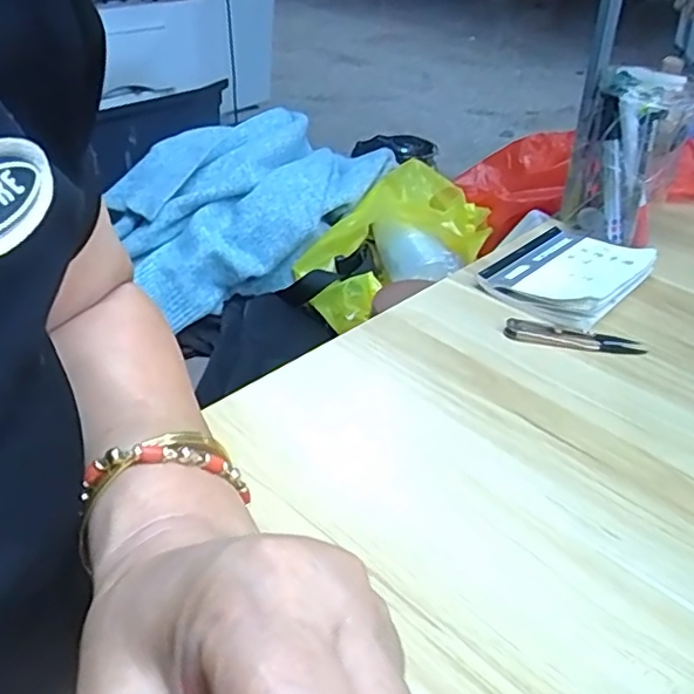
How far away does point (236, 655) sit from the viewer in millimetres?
117

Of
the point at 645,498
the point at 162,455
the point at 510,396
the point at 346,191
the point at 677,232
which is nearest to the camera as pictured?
the point at 162,455

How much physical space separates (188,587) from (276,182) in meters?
0.664

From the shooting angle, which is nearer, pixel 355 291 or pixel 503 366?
pixel 503 366

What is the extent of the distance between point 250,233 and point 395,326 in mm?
297

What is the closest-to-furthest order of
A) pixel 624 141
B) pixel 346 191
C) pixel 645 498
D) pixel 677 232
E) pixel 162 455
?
pixel 162 455, pixel 645 498, pixel 624 141, pixel 677 232, pixel 346 191

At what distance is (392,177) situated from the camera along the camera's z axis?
810 millimetres

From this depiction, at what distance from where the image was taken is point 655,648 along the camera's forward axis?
0.300 metres

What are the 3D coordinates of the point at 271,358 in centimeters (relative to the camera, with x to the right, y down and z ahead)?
(-7.5, 1.1, 65.4)

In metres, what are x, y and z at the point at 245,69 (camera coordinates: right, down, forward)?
(-0.353, -0.966, 2.289)

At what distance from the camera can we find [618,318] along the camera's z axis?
1.719 ft

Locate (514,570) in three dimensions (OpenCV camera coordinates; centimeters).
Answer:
(8.5, 11.4, 33.5)

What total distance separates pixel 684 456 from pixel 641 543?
0.084m

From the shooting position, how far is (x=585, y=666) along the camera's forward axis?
0.292m

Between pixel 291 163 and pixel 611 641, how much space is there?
62.3cm

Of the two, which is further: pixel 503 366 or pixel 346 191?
pixel 346 191

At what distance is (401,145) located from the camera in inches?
39.93

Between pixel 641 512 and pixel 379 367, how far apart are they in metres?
0.187

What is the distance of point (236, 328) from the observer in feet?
2.173

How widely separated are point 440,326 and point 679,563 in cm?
23.6

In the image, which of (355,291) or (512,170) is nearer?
(355,291)

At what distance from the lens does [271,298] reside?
0.713 m

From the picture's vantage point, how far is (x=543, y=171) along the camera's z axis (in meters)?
0.836
